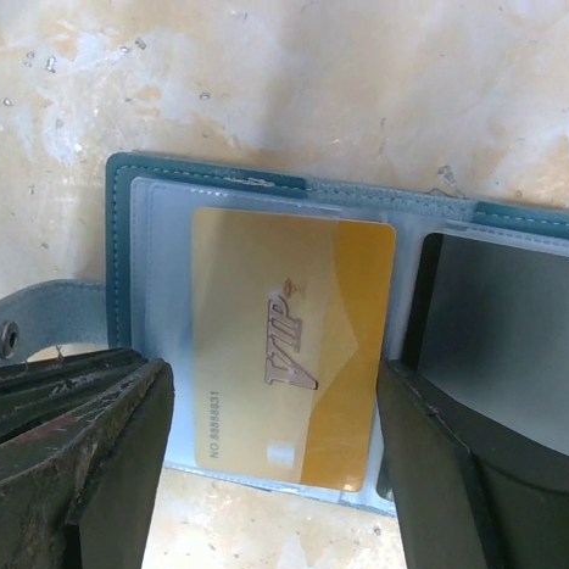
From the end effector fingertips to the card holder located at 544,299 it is 0.073 meters.
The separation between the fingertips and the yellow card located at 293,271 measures 0.029 meters.
